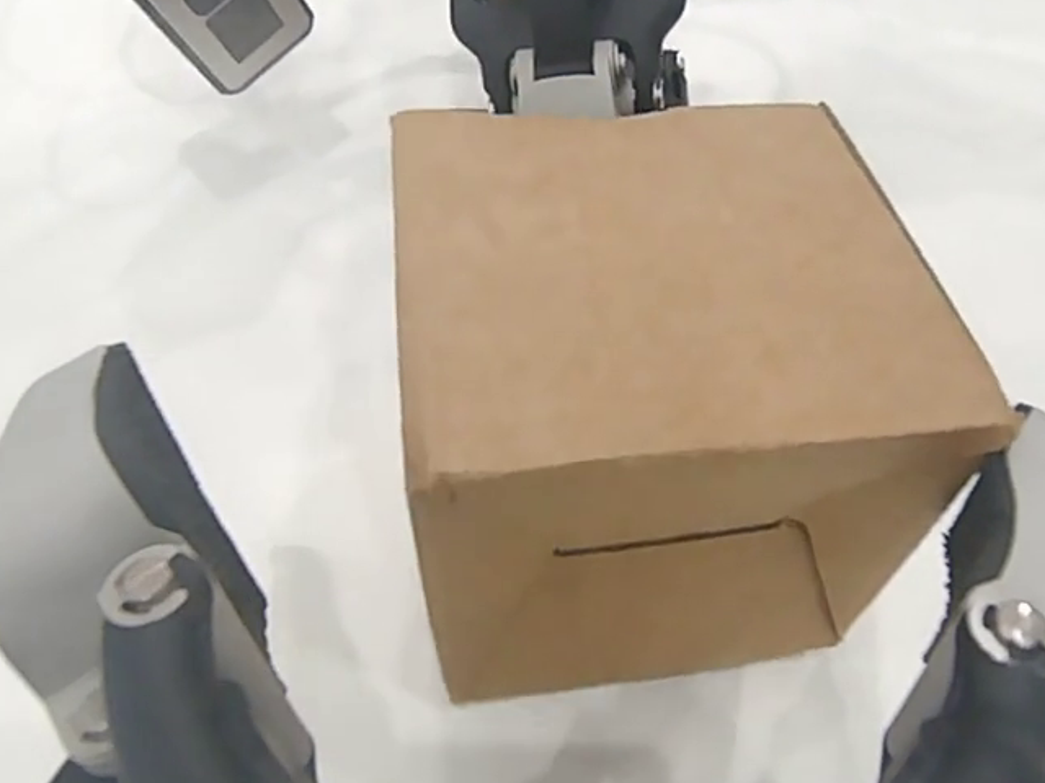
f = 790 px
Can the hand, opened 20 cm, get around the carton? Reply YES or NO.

YES

